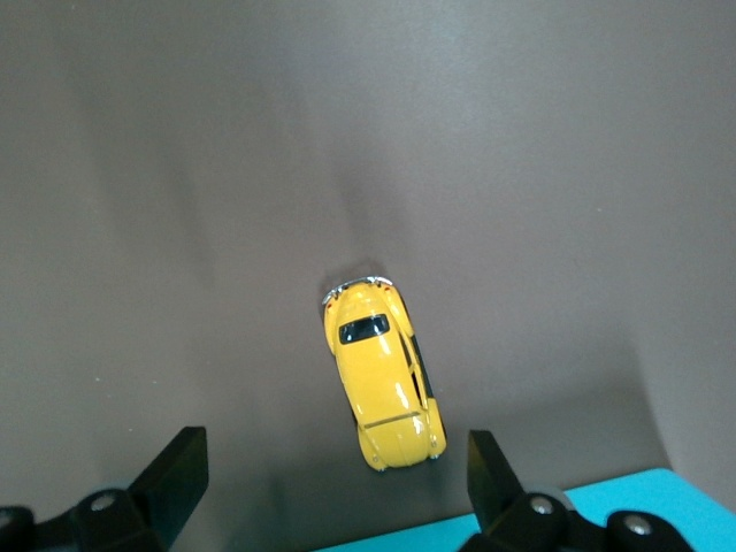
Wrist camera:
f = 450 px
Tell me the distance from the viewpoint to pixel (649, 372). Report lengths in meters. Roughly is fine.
0.25 meters
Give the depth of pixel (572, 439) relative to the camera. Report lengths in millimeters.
256 millimeters
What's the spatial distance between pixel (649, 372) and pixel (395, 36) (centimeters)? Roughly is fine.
23 centimeters
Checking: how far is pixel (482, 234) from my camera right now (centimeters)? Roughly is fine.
25 centimeters
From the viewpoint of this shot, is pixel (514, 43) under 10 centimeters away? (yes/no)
no
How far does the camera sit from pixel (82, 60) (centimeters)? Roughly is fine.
25 centimeters
